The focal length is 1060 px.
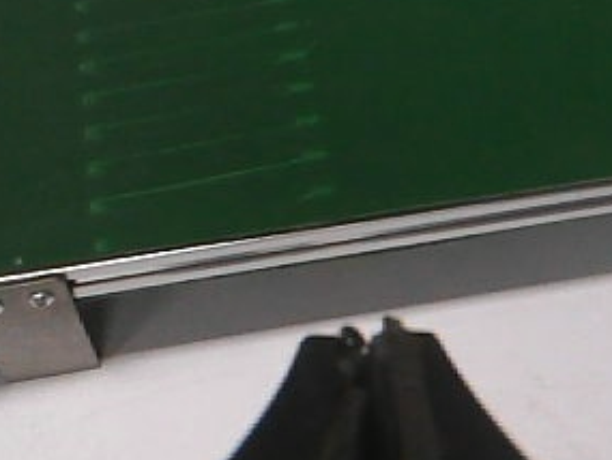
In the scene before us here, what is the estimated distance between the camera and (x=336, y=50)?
388 mm

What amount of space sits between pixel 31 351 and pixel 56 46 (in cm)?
11.0

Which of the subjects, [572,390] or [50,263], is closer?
[50,263]

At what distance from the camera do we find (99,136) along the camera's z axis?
369 millimetres

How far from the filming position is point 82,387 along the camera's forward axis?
40.0 centimetres

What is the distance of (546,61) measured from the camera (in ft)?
1.258

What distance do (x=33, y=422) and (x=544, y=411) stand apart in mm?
186

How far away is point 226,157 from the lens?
364 mm

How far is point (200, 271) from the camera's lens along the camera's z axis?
0.358 meters

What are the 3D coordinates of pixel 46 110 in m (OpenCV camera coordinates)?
(-0.091, -0.042, 0.375)

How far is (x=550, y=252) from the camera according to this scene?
0.426m

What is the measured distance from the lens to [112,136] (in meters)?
0.369

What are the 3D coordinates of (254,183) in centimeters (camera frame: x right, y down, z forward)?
(-1.7, -1.6, 35.9)

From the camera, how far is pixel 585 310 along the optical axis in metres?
0.413

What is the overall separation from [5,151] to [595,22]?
0.220 metres

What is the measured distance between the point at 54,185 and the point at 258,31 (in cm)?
9.5

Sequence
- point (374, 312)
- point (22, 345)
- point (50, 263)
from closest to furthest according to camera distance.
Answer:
point (50, 263) → point (22, 345) → point (374, 312)

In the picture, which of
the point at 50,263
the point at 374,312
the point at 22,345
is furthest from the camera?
the point at 374,312

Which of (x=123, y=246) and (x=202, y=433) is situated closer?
(x=123, y=246)

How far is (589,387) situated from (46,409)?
0.656 feet

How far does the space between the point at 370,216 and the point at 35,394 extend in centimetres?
14.4

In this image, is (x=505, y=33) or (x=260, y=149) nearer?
(x=260, y=149)

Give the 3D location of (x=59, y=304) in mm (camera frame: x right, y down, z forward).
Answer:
(-81, 24, 356)
